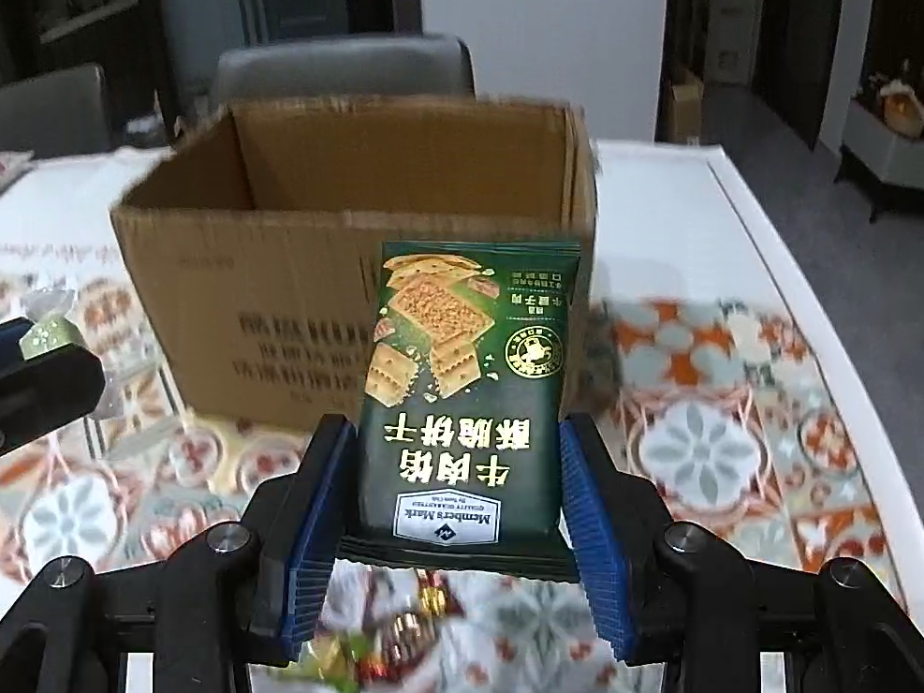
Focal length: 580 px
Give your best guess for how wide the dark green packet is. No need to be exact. 40 mm.
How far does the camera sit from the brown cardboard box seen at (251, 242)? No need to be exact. 239 mm.
